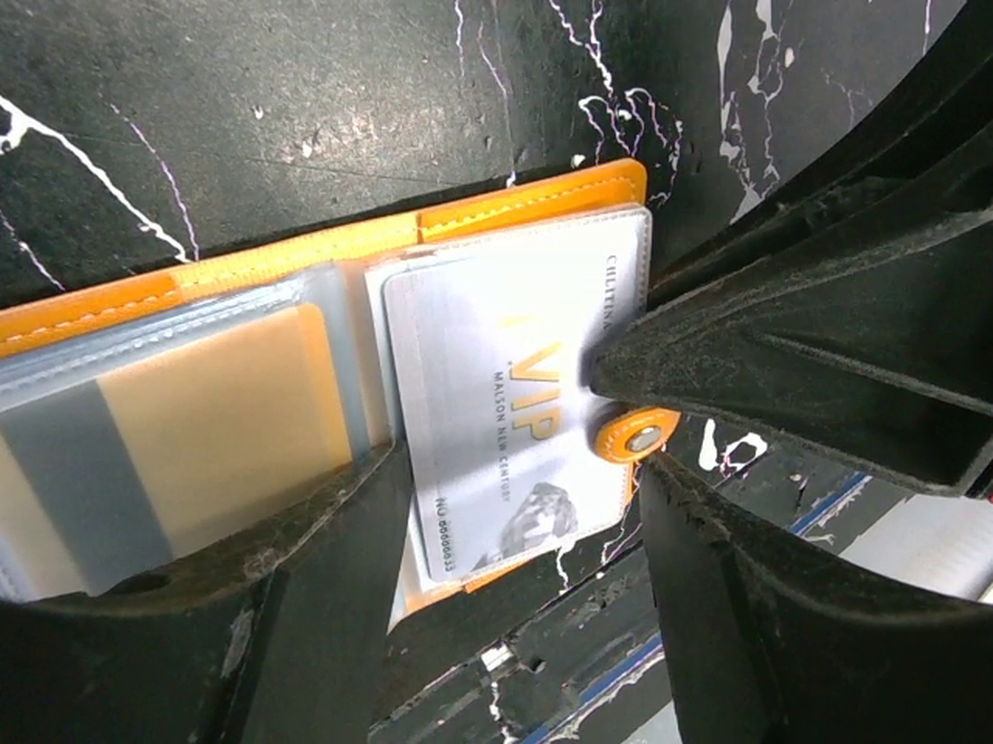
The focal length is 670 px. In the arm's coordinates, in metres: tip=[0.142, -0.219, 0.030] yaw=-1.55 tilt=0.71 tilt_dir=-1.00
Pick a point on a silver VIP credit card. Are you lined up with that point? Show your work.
Silver VIP credit card: at (505, 411)
Going straight down, the gripper lands at: (503, 445)
Offset right in the picture ~ 0.001 m
Offset up in the picture ~ 0.009 m
Picture right, in the arm's axes = (cos(yaw), sin(yaw)) = (cos(-1.55), sin(-1.55)) = (0.021, -1.000)
Picture up, in the arm's axes = (-sin(yaw), cos(yaw)) = (1.000, 0.021)
Move = offset right * picture right + offset up * picture up = 0.001 * (0.021, -1.000) + 0.009 * (1.000, 0.021) = (0.009, -0.001) m
Goal = tip + move = (0.142, -0.219) + (0.009, -0.001) = (0.151, -0.220) m
Distance to move = sqrt(0.009**2 + (-0.001)**2) = 0.009 m
Lined up (within 0.02 m)? 0.009 < 0.02, so yes
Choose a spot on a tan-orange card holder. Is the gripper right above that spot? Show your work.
Tan-orange card holder: at (272, 256)
Going straight down, the gripper lands at: (503, 445)
Offset right in the picture ~ -0.040 m
Offset up in the picture ~ 0.051 m
Picture right, in the arm's axes = (cos(yaw), sin(yaw)) = (cos(-1.55), sin(-1.55)) = (0.021, -1.000)
Picture up, in the arm's axes = (-sin(yaw), cos(yaw)) = (1.000, 0.021)
Move = offset right * picture right + offset up * picture up = -0.040 * (0.021, -1.000) + 0.051 * (1.000, 0.021) = (0.050, 0.041) m
Goal = tip + move = (0.142, -0.219) + (0.050, 0.041) = (0.192, -0.178) m
Distance to move = sqrt(0.050**2 + 0.041**2) = 0.065 m
Lined up (within 0.02 m)? 0.065 >= 0.02, so no
